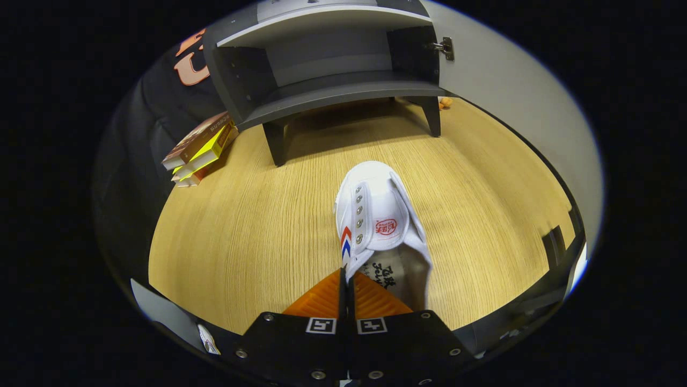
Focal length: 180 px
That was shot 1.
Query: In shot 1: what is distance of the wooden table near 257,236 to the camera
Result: Approx. 242 mm
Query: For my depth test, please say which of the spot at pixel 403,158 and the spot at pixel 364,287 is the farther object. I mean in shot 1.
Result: The spot at pixel 403,158
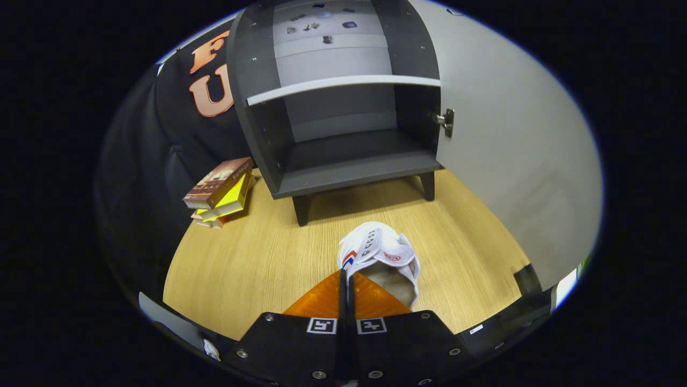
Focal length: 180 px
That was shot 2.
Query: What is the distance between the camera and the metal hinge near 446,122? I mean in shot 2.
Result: Approx. 263 mm
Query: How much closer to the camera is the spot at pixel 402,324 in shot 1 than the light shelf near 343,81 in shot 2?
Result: 147 mm
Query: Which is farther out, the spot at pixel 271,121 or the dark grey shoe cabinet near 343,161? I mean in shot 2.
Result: The dark grey shoe cabinet near 343,161
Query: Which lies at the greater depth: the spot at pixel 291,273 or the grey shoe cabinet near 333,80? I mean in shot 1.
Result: The grey shoe cabinet near 333,80
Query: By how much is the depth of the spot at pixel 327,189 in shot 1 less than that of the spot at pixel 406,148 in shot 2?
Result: 153 mm
